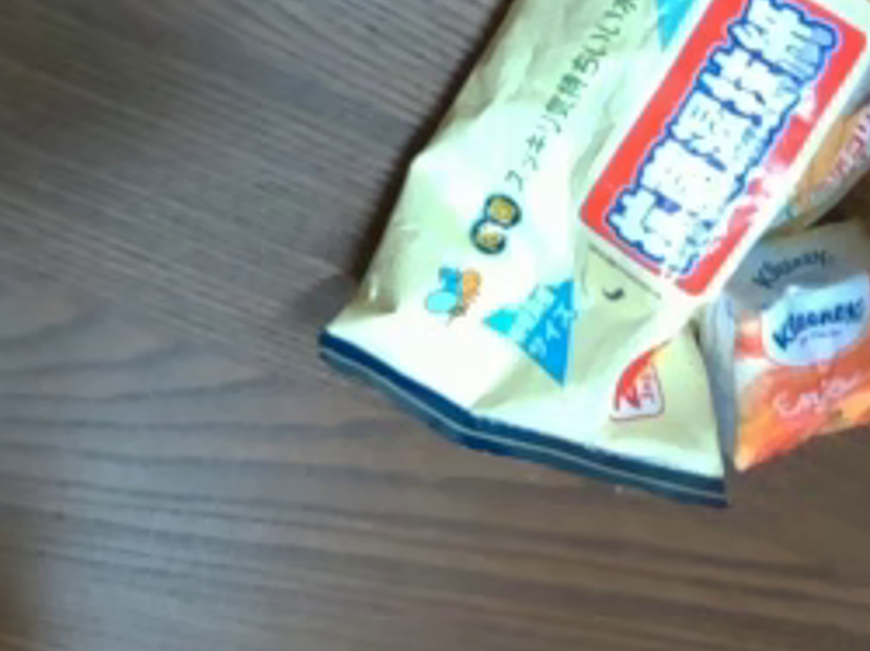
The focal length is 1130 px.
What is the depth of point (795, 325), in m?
0.341
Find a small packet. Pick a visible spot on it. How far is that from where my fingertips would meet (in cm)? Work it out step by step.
Where the fingertips would meet: pixel (256, 643), depth ≈ 9.5 cm
Small packet: pixel (798, 315), depth ≈ 34.0 cm
Ahead = object depth - fingertip depth = 34.0 - 9.5 = 24.5 cm
Right of the fingertips ≈ 16.1 cm
Down from the fingertips ≈ -1.2 cm
Total distance = √(ahead² + right² + down²) = √(24.5² + 16.1² + (-1.2)²) = 29.3 cm
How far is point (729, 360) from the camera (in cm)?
34.8
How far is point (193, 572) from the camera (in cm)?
38.7
